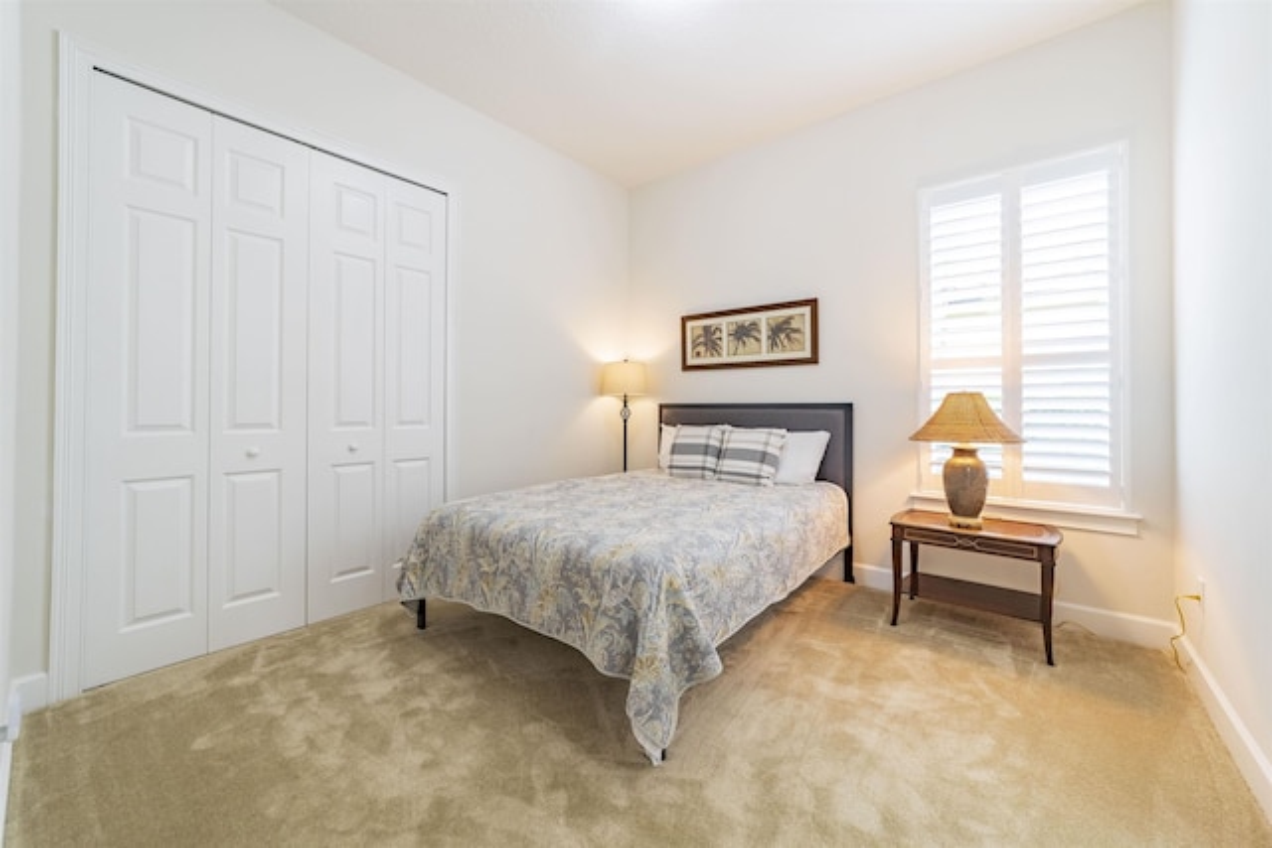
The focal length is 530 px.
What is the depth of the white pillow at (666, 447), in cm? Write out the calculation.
Endpoints: (669, 424), (663, 470)
Actual span ~ 32.4 cm
Span in the image = sqrt((669 - 663)**2 + (470 - 424)**2) = 46 px
Distance from the camera = focal length * actual span / span in the image = 530 * 32.4 / 46 = 373.3 cm
